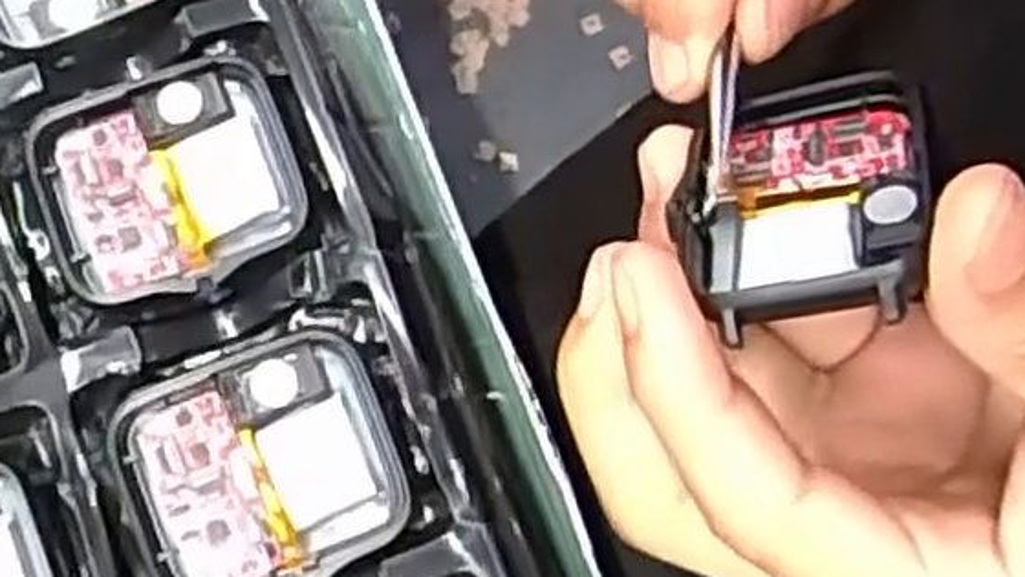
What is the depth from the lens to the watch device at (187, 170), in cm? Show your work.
Opposite edges: (47, 234), (292, 145)
Physical size across the view ~ 4.4 cm
Size in pixels = sqrt((292 - 47)**2 + (234 - 145)**2) = 261 px
Focal length ~ 1300 px
Depth = focal length * physical size / size in pixels = 1300 * 4.4 / 261 = 21.9 cm
